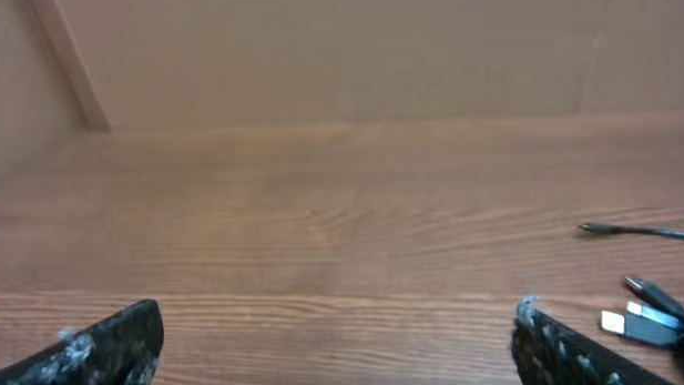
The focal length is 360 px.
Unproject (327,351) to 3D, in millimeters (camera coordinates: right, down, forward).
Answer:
(-10, 116, 263)

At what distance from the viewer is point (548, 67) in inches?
21.27

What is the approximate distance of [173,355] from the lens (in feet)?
0.883

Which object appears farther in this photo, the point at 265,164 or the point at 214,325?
the point at 265,164

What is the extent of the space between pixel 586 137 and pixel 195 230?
0.525 metres

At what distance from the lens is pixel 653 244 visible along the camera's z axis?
322mm

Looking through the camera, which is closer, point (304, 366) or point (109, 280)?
point (304, 366)

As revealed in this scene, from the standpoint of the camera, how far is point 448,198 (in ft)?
1.332

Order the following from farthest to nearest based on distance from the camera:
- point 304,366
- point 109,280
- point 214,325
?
point 109,280, point 214,325, point 304,366

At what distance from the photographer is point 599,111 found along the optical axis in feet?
1.838

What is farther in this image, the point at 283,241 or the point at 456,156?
the point at 456,156

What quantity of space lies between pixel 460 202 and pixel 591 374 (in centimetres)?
34.1

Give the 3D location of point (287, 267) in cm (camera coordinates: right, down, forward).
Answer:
(-5.1, 7.0, 33.7)

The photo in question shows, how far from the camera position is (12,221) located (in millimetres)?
439

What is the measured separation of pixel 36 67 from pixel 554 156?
79.4 cm

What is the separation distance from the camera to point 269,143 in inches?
22.04

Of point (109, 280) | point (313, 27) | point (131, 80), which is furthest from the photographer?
point (131, 80)

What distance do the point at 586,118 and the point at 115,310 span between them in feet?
2.132

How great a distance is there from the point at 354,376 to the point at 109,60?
2.035 ft

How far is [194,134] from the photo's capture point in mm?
613

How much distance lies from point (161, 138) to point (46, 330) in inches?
15.10

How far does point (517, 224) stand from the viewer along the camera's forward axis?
36.0 centimetres

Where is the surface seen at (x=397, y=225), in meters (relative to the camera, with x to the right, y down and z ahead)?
(0.057, 0.034, 0.373)
